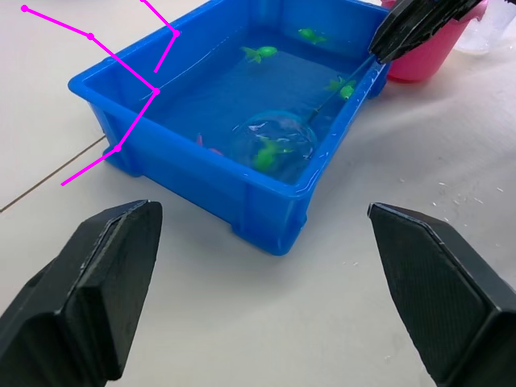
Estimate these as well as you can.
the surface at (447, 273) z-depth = 0.065 metres.
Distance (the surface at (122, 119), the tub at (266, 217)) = 0.114 metres.
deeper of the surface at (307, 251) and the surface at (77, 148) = The surface at (77, 148).
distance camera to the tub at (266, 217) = 0.212 metres.
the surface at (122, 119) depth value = 0.207 metres.
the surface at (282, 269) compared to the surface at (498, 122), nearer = The surface at (282, 269).
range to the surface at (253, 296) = 0.223 metres.
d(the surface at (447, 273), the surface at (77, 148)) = 0.309 metres.
